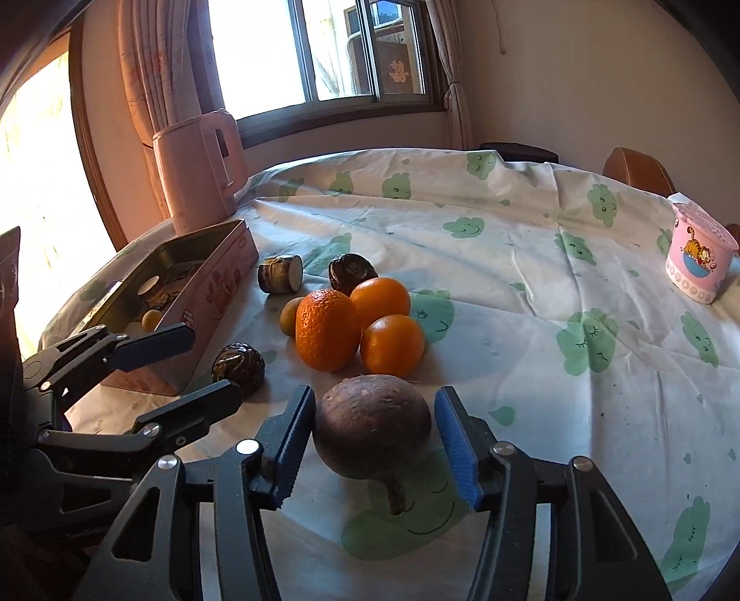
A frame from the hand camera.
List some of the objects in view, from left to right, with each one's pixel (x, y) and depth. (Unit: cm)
small cylindrical snack: [152, 293], 23.6 cm
pink electric kettle: [200, 186], 39.4 cm
pink rectangular tin box: [213, 261], 21.7 cm
small cylindrical snack: [283, 274], 21.7 cm
orange fruit: [328, 331], 14.3 cm
dark wrapped ball: [346, 271], 20.6 cm
orange fruit: [375, 298], 17.0 cm
orange fruit: [393, 345], 14.2 cm
black stool: [508, 152], 148.6 cm

